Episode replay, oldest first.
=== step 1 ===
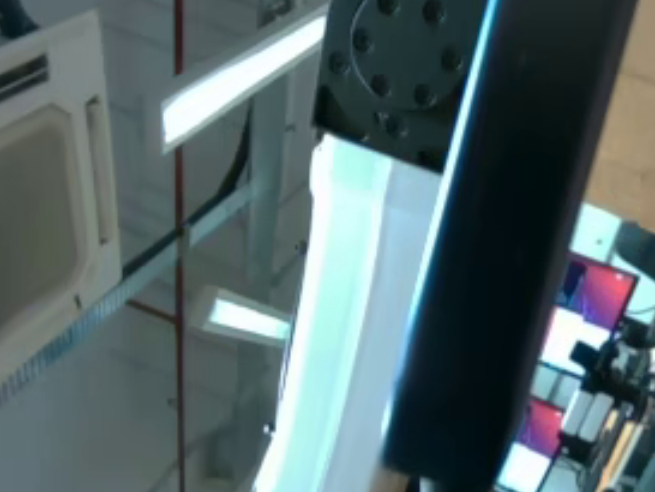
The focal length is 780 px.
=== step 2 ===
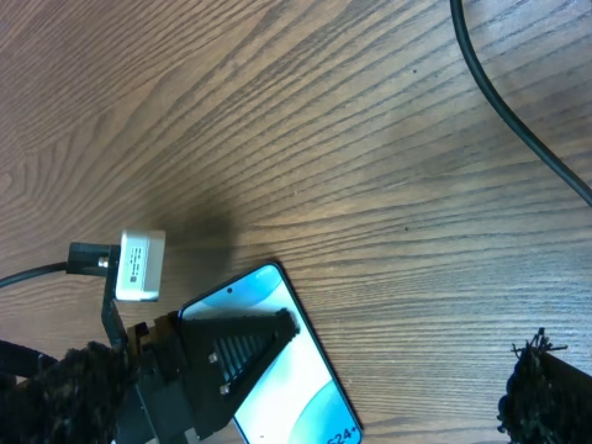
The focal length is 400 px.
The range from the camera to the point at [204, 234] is 32.1cm.
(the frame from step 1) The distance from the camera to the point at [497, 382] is 7.1cm.
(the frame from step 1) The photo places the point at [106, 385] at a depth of 453.2cm.
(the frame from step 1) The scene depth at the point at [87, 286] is 361.4cm.
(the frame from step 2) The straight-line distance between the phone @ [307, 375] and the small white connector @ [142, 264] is 14.5cm.
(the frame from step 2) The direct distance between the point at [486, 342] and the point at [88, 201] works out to 35.4cm.
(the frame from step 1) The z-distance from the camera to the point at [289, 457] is 32.8cm.
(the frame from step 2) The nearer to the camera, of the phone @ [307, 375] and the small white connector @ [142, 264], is the small white connector.
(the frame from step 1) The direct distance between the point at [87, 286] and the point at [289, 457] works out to 343.4cm.
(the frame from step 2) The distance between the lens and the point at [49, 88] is 35.5cm.
